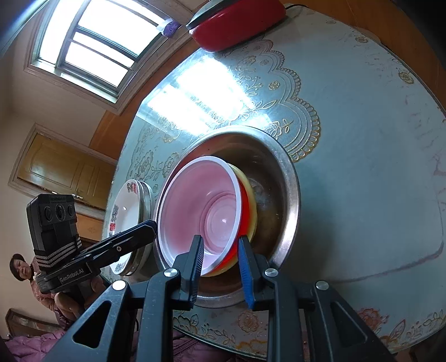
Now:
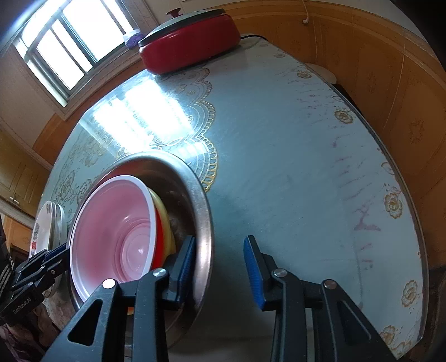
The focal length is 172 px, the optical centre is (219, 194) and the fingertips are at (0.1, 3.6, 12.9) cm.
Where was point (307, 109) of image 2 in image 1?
[377, 71]
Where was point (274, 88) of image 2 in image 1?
[342, 53]
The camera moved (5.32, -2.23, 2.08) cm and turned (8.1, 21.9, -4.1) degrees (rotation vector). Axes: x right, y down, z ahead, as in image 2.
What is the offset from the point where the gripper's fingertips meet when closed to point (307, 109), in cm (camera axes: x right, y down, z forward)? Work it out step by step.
Match in image 1: (377, 71)
Lens distortion: too large to triangulate
Depth by eye ≈ 18.6 cm
Right of the camera ≈ 11.7 cm
Down from the camera ≈ -11.4 cm
From the fingertips = (right, down, depth) - fingertips = (11.7, -11.4, 18.6) - (0.1, 3.6, 12.9) = (11.6, -15.0, 5.7) cm
If I closed now, would that point be between the fingertips? no
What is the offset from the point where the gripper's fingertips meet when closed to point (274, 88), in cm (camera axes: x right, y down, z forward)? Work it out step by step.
Match in image 1: (342, 53)
Lens distortion: too large to triangulate
Depth by eye ≈ 22.5 cm
Right of the camera ≈ 8.7 cm
Down from the camera ≈ -17.0 cm
From the fingertips = (right, down, depth) - fingertips = (8.7, -17.0, 22.5) - (0.1, 3.6, 12.9) = (8.6, -20.6, 9.6) cm
If I closed now, would that point be between the fingertips? no
